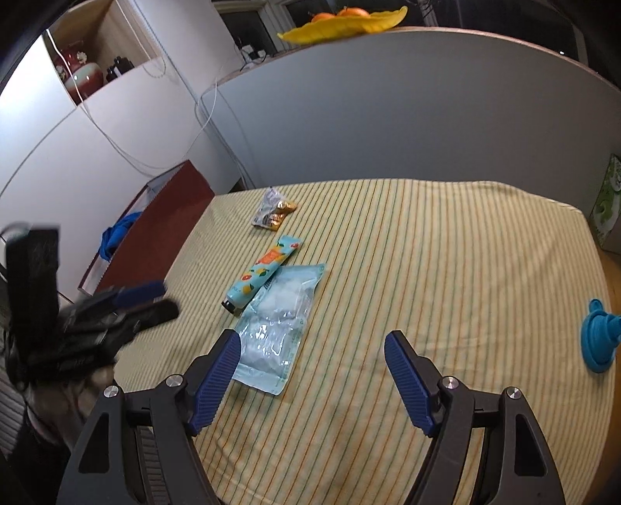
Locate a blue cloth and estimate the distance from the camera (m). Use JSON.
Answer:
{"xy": [116, 237], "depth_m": 0.295}

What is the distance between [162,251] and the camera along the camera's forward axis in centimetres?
35.3

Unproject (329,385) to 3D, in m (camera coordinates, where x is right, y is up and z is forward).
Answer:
(0.014, -0.094, 0.180)

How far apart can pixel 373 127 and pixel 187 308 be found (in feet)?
1.724

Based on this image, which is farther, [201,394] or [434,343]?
[434,343]

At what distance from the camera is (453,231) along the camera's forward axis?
22.3 centimetres

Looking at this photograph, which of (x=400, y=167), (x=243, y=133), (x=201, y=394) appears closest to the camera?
(x=201, y=394)

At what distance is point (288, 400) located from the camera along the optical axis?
182 mm

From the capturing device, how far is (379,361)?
179 mm

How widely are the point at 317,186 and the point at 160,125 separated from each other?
49.3 centimetres

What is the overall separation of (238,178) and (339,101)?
17.22 inches

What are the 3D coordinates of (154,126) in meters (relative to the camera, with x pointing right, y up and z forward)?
(-0.409, 0.370, 0.433)

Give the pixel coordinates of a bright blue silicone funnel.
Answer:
[599, 342]

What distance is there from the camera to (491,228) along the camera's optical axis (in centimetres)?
20.6

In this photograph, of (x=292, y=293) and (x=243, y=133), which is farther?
(x=243, y=133)

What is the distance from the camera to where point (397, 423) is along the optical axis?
0.482 feet

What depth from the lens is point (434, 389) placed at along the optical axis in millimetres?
68

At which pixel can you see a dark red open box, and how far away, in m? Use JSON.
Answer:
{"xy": [167, 217], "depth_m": 0.359}

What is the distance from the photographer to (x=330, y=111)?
473 mm

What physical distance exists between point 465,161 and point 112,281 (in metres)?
0.739
